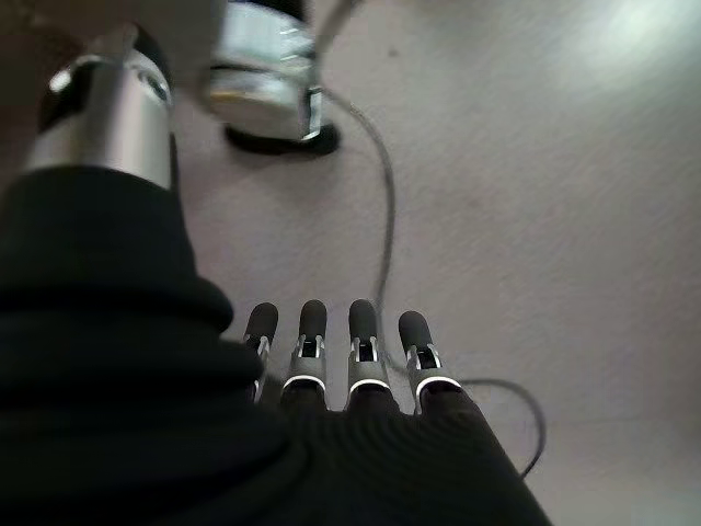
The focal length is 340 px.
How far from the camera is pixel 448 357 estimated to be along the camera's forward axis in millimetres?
667

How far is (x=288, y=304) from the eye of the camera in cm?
62.9

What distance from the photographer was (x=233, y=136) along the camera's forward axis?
586 mm

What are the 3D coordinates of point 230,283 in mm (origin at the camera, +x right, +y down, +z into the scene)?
(-169, 68, 606)

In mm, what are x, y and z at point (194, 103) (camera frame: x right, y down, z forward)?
(-217, -231, 571)

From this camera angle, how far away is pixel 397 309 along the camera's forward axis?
0.648m

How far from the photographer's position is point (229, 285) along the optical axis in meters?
0.606

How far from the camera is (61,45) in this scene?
52.6 centimetres

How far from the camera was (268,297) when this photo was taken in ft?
2.032

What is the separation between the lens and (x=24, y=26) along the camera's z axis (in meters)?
0.504
